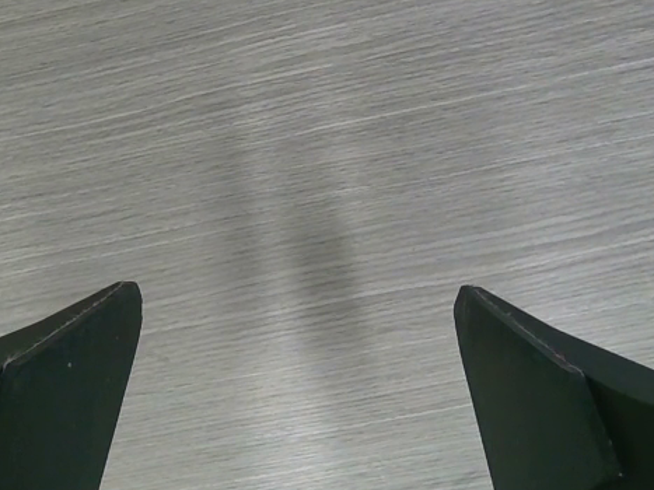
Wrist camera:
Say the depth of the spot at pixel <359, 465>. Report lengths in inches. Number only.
11.2

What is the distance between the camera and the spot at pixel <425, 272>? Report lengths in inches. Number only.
11.1

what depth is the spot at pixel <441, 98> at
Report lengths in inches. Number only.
11.2

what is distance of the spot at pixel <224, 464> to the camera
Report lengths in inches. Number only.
11.2

